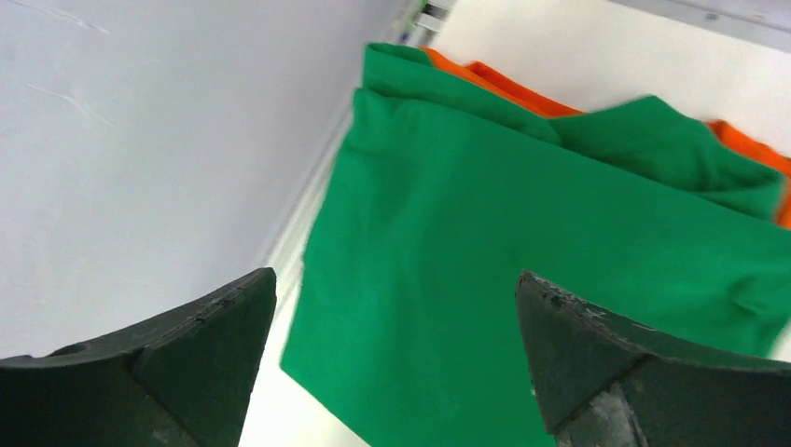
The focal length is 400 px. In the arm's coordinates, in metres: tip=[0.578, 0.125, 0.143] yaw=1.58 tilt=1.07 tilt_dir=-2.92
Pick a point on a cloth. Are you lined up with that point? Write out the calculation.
Cloth: pixel (465, 202)
Spot straight below the gripper: (452, 281)
Offset right in the image ≈ 0.009 m
Offset up in the image ≈ 0.048 m
Image right, in the arm's axes = (cos(yaw), sin(yaw)) = (cos(1.58), sin(1.58)) = (-0.009, 1.000)
Image up, in the arm's axes = (-sin(yaw), cos(yaw)) = (-1.000, -0.009)
Move = offset right × image right + offset up × image up = 0.009 × (-0.009, 1.000) + 0.048 × (-1.000, -0.009) = (-0.048, 0.009) m
New position = tip + move = (0.578, 0.125) + (-0.048, 0.009) = (0.530, 0.134) m
Length of the move = √((-0.048)² + 0.009²) = 0.049 m
Lined up (within 0.02 m)? 0.049 ≥ 0.02, so no
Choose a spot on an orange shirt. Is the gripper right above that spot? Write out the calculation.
Orange shirt: pixel (536, 101)
Spot straight below the gripper: (452, 281)
Offset right in the image ≈ 0.054 m
Offset up in the image ≈ 0.120 m
Image right, in the arm's axes = (cos(yaw), sin(yaw)) = (cos(1.58), sin(1.58)) = (-0.009, 1.000)
Image up, in the arm's axes = (-sin(yaw), cos(yaw)) = (-1.000, -0.009)
Move = offset right × image right + offset up × image up = 0.054 × (-0.009, 1.000) + 0.120 × (-1.000, -0.009) = (-0.120, 0.053) m
New position = tip + move = (0.578, 0.125) + (-0.120, 0.053) = (0.458, 0.178) m
Length of the move = √((-0.120)² + 0.053²) = 0.131 m
Lined up (within 0.02 m)? 0.131 ≥ 0.02, so no
